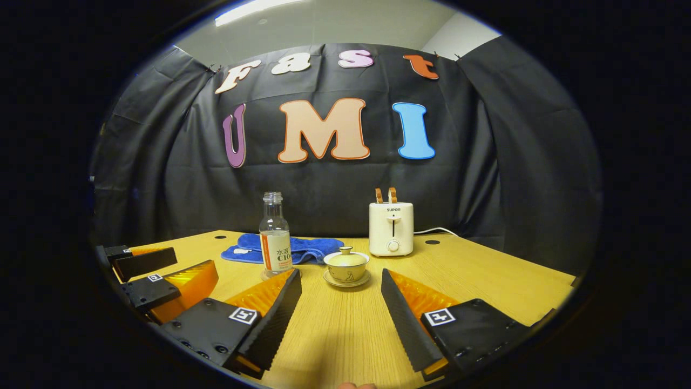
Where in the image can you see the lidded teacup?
(346,264)

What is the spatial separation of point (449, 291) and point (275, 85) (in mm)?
1096

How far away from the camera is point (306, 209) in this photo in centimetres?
71.7

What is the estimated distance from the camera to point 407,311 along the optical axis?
0.248ft

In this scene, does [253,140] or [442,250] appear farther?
[253,140]

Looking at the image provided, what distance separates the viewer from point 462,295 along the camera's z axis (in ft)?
0.661

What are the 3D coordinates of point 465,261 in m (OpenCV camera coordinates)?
(0.311, 0.185, 0.340)

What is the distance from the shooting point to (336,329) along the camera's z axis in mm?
167

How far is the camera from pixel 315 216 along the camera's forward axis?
72.5cm

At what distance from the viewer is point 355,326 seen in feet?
0.566

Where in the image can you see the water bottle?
(276, 234)

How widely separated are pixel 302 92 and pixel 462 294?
0.976m

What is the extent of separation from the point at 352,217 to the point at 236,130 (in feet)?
2.341

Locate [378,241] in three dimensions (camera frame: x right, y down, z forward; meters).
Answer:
(0.093, 0.135, 0.465)

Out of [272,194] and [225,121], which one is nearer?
[272,194]

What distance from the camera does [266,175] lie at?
683 millimetres

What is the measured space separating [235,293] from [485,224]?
3.124 ft

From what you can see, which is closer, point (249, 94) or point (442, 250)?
point (442, 250)

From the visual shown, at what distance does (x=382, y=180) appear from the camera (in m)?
0.686
